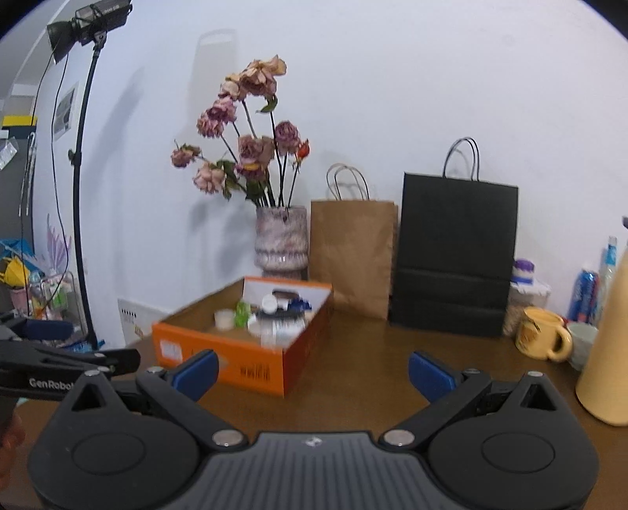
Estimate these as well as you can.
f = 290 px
- For this image, determine the depth of point (438, 319). In centimetres, please.
= 59.7
- For this image, determine the depth of point (378, 274). In centimetres, please.
= 67.3
- For this image, determine the depth of point (399, 57). In centimetres, please.
= 58.4
- For this image, determine the depth of point (115, 170). In centimetres, please.
= 104.1
